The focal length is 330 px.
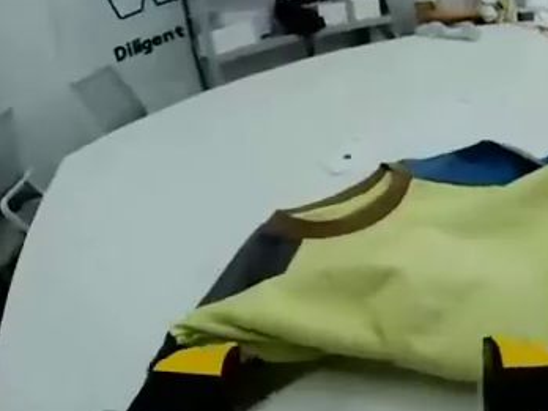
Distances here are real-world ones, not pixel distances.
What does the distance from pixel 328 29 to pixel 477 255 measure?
2.14 meters

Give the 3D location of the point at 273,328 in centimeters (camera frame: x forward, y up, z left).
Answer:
(15.4, -5.9, 0.2)

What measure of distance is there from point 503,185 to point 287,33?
201.5cm

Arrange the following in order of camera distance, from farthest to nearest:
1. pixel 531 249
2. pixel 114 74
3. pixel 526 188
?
pixel 114 74 > pixel 526 188 > pixel 531 249

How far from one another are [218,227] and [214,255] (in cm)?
4.1

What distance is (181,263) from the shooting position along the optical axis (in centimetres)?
29.7

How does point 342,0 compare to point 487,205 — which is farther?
point 342,0

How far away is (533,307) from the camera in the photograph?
12.5 centimetres

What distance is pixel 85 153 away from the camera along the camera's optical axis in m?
0.73

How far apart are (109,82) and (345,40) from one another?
1816 mm

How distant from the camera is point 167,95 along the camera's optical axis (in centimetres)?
226.4

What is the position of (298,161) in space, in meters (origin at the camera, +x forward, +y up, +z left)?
(0.394, 0.052, -0.028)

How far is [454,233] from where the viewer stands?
19.5 cm

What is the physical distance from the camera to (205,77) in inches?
90.06

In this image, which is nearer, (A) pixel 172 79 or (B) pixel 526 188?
(B) pixel 526 188

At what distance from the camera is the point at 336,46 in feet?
7.91

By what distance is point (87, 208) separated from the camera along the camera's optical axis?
45.9 cm

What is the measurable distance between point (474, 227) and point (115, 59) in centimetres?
244.8

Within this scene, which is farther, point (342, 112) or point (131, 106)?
point (131, 106)

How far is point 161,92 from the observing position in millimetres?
2243

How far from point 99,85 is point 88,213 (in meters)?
1.42

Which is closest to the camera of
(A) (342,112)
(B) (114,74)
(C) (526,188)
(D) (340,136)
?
(C) (526,188)

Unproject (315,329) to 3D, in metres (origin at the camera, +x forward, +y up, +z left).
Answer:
(0.151, -0.059, -0.018)
